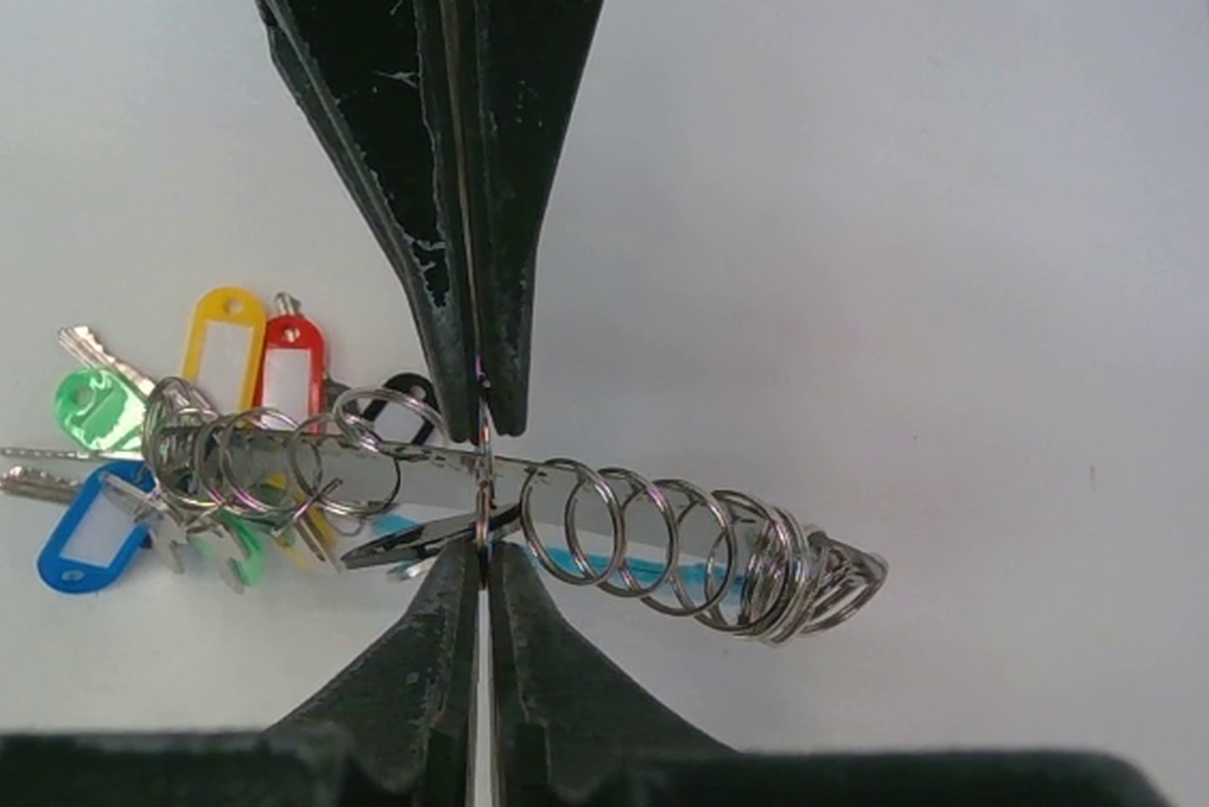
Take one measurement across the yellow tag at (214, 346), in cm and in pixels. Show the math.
True size: about 2.1 cm
Edges: (190, 342), (259, 356)
Size in pixels = sqrt((259 - 190)^2 + (356 - 342)^2) = 70 px
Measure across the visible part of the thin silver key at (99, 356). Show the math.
True size: about 3.1 cm
Edges: (64, 329), (148, 395)
Size in pixels = sqrt((148 - 64)^2 + (395 - 329)^2) = 107 px
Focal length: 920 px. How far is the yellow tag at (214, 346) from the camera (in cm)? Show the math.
Distance = focal length * true size / size in pixels = 920 * 2.1 / 70 = 27.6 cm
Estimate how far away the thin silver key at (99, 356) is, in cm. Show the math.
Distance = focal length * true size / size in pixels = 920 * 3.1 / 107 = 26.7 cm
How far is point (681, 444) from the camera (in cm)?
34.6
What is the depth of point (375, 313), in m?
0.310
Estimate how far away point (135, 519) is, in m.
0.264
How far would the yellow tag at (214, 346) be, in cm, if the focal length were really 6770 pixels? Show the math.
Distance = focal length * true size / size in pixels = 6770 * 2.1 / 70 = 203.1 cm
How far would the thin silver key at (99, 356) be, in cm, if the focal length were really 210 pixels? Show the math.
Distance = focal length * true size / size in pixels = 210 * 3.1 / 107 = 6.1 cm
